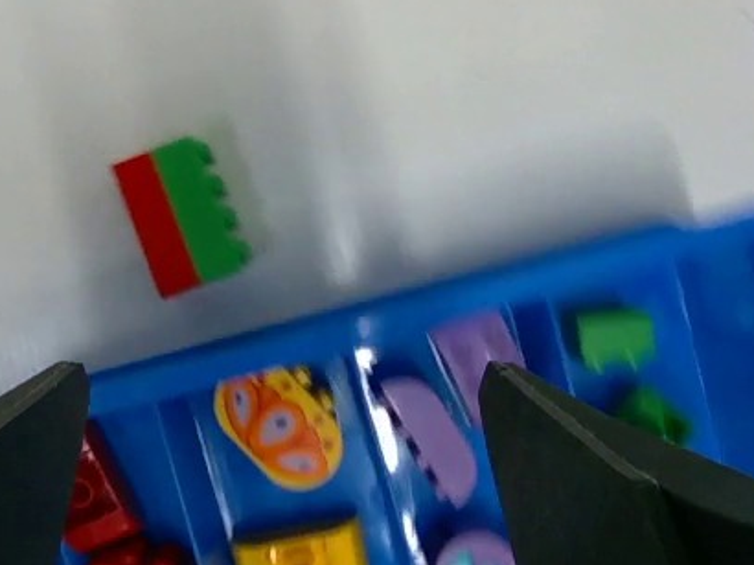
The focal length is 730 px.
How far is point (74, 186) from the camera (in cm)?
34.7
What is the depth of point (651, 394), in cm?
32.7
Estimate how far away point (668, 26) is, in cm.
34.1
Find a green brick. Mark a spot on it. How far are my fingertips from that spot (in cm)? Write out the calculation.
Where the fingertips would meet: at (281, 386), depth ~ 14.9 cm
Green brick: at (197, 194), depth ~ 31.7 cm
Forward = object depth - fingertip depth = 31.7 - 14.9 = 16.8 cm
Right of the fingertips ~ -4.0 cm
Down from the fingertips ~ -6.0 cm
Distance = sqrt(forward**2 + right**2 + down**2) = sqrt(16.8**2 + (-4.0)**2 + (-6.0)**2) = 18.3 cm
